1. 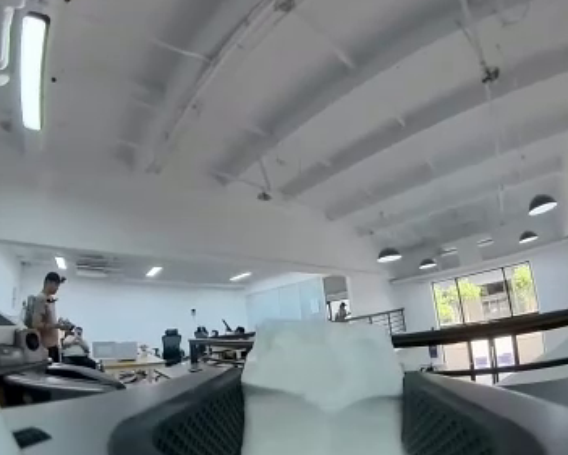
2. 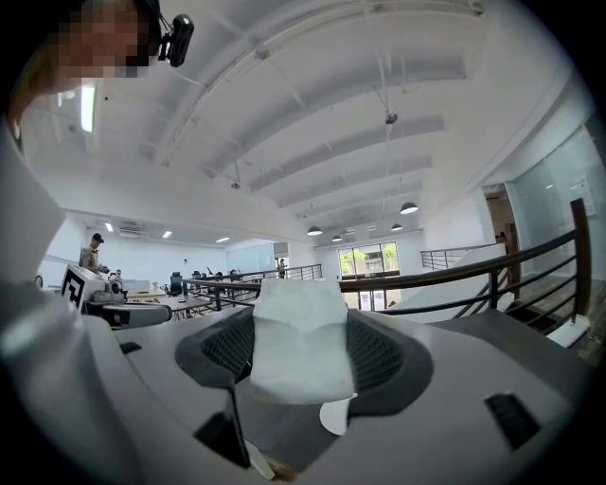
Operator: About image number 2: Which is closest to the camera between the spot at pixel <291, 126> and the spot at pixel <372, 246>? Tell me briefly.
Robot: The spot at pixel <291, 126> is nearer.
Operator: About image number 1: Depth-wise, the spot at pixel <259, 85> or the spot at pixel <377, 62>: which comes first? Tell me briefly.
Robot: The spot at pixel <377, 62> is closest.
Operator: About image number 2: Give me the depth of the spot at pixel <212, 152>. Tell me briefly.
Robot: I'd say 2.60m.
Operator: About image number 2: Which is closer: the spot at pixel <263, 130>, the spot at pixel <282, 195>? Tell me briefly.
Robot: The spot at pixel <263, 130>.
